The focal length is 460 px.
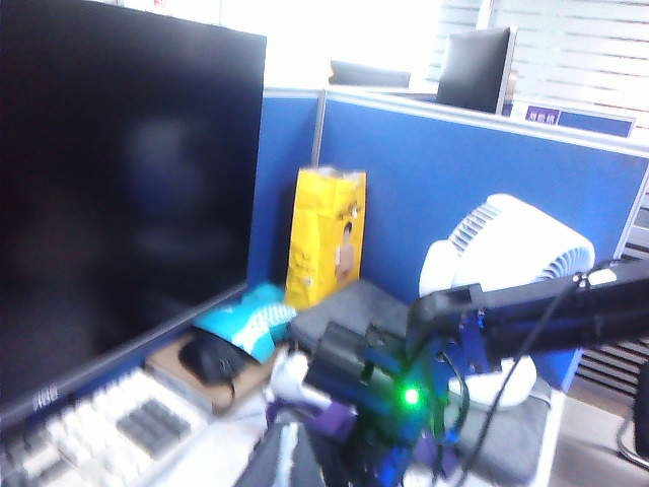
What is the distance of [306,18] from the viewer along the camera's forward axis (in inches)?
92.02

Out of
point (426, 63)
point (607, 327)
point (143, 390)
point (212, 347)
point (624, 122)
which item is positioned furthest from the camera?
point (426, 63)

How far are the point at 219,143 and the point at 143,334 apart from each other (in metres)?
0.238

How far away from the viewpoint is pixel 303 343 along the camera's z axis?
0.739 m

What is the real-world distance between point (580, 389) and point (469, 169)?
164.8 centimetres

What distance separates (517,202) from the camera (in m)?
0.704

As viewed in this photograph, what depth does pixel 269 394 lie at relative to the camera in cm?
72.3

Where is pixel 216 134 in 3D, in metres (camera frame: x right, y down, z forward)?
(-0.135, -0.128, 0.533)

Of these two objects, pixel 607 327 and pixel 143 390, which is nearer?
pixel 607 327

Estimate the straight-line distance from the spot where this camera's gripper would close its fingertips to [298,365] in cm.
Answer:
63.2

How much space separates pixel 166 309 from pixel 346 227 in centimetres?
42.6

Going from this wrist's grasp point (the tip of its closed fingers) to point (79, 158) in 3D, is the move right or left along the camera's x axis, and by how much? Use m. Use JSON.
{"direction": "left", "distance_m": 0.205}

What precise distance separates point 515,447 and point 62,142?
0.651m

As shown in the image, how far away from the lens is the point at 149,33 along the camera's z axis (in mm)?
414

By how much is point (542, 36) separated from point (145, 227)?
192.5 cm

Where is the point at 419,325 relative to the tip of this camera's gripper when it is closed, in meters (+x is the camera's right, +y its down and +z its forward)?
(0.078, 0.026, 0.271)

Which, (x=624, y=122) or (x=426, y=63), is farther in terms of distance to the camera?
(x=426, y=63)

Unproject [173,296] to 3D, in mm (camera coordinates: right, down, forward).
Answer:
(-193, 63, 559)

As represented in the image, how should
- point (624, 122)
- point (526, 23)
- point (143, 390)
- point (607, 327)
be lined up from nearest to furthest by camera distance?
1. point (607, 327)
2. point (143, 390)
3. point (624, 122)
4. point (526, 23)

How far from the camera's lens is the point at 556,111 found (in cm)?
178.8

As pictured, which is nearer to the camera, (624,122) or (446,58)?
(446,58)

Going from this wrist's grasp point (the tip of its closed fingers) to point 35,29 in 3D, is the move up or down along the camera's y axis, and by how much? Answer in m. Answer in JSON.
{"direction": "up", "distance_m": 0.191}

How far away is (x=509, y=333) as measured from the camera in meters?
0.334

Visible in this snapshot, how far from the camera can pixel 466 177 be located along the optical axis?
83.5 cm

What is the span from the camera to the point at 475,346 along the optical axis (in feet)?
1.116

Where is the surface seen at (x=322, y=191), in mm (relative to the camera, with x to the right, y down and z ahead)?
(-19, -98, 839)

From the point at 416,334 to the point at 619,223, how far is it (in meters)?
0.547
